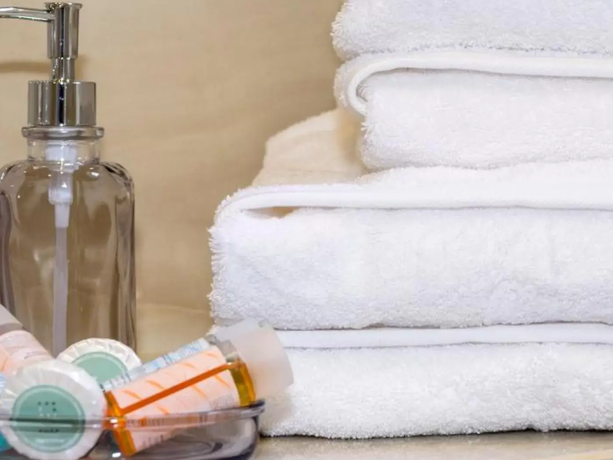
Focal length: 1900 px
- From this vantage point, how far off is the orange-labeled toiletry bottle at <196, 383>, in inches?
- 28.5 in
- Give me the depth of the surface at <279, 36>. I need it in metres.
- 1.062 m
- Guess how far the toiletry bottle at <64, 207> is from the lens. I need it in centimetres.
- 90.1 cm
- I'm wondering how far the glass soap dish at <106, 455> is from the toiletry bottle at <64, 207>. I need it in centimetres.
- 21.5 cm
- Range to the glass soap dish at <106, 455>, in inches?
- 27.9 in
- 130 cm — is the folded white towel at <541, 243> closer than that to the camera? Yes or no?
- yes
